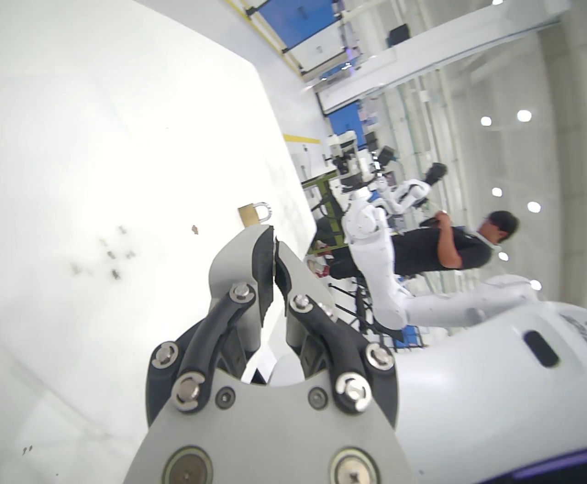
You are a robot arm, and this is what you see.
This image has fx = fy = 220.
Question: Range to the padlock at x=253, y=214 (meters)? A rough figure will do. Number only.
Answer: 0.4

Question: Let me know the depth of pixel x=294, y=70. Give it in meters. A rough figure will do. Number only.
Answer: 4.2

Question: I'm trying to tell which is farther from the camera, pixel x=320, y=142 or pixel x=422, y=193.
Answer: pixel x=320, y=142

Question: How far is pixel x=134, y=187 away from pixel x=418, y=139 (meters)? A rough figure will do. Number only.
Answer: 5.8

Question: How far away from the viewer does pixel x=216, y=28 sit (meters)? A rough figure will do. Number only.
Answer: 2.0

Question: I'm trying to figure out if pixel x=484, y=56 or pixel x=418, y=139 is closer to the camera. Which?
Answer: pixel x=484, y=56

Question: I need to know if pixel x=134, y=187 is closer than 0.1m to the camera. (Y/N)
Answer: N

